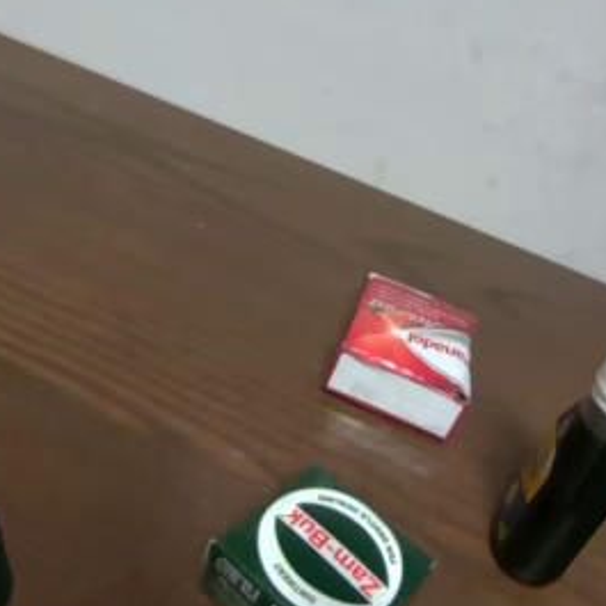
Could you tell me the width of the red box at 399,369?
65 mm wide.
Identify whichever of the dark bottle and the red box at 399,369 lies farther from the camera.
My answer is the red box.
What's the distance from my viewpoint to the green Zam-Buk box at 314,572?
Estimated at 257 mm.
